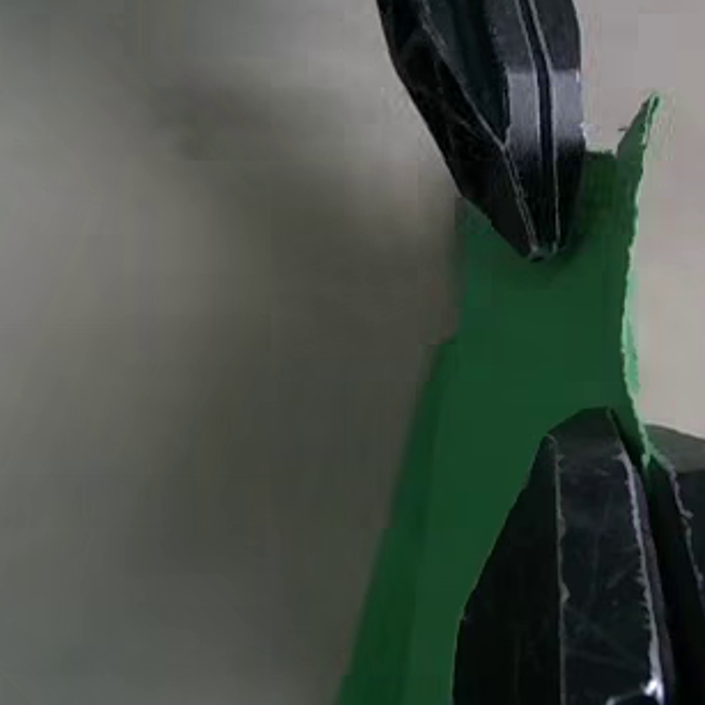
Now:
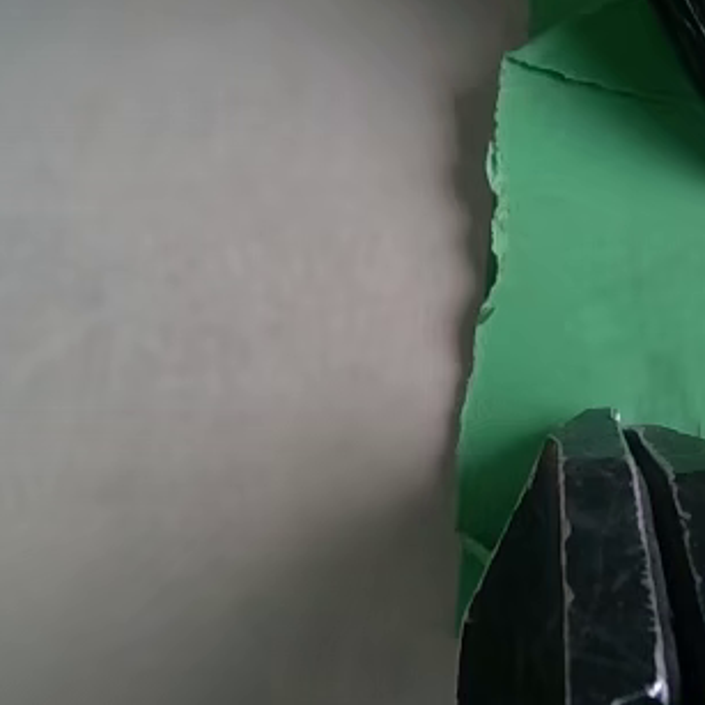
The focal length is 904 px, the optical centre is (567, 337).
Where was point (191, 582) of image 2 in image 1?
out of view
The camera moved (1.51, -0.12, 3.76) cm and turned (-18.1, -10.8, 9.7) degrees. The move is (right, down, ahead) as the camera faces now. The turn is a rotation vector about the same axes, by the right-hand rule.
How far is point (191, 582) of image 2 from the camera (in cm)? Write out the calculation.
Same point in image 1: out of view, so can't triangulate
Estimated depth ≈ 9.7 cm
